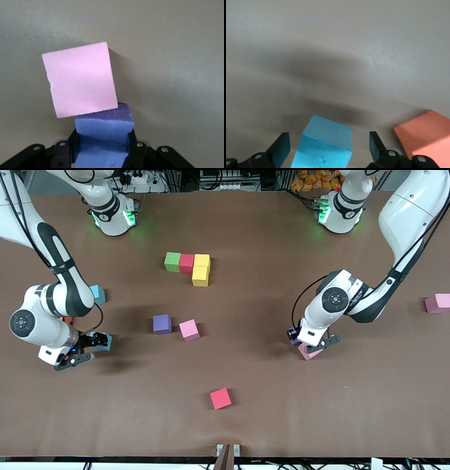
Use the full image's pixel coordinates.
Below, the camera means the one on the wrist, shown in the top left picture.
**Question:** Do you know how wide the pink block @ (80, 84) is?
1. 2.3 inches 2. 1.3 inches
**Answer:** 1

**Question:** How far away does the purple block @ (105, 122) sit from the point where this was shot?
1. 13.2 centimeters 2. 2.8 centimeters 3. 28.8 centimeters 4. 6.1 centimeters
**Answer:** 1

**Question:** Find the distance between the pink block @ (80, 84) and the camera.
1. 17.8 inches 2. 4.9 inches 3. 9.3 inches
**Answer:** 2

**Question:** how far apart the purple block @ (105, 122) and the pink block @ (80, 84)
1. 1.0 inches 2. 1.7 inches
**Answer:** 2

